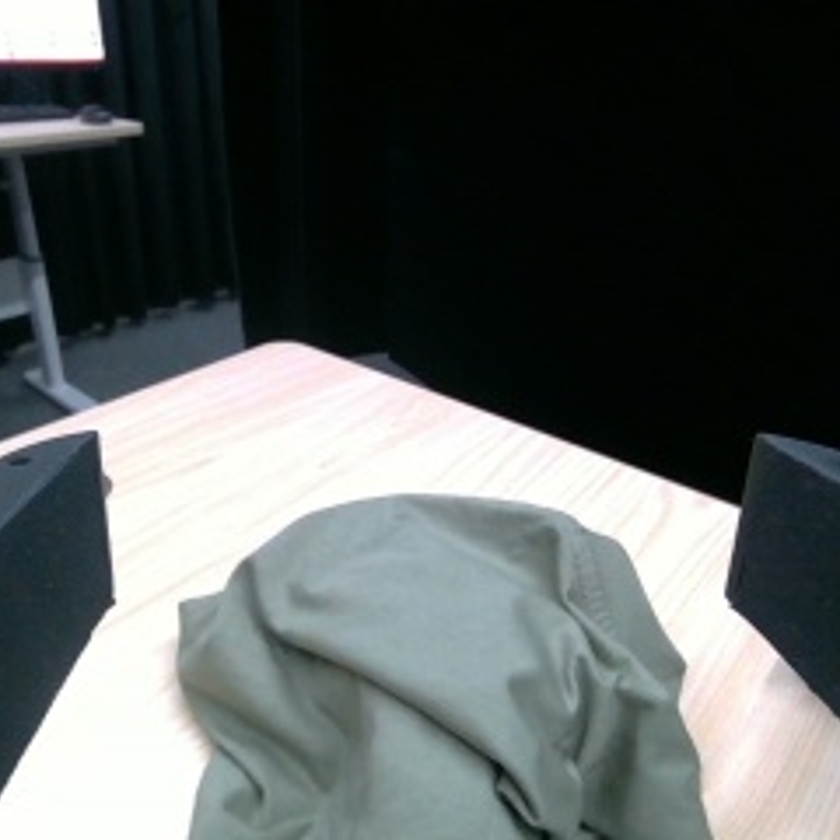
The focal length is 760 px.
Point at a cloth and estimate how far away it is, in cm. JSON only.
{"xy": [435, 684], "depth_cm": 21.9}
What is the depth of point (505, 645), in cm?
22.9
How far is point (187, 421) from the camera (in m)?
0.517
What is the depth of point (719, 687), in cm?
31.6
